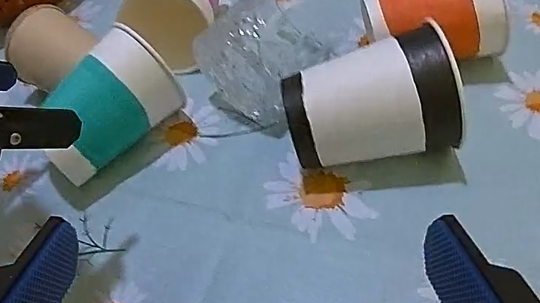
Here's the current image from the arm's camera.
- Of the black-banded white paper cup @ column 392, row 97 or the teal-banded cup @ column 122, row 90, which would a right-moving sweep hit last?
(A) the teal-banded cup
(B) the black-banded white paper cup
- (B)
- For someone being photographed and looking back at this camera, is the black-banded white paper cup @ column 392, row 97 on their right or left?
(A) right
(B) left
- (B)
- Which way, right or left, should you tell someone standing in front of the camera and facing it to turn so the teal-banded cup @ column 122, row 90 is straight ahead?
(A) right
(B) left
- (A)
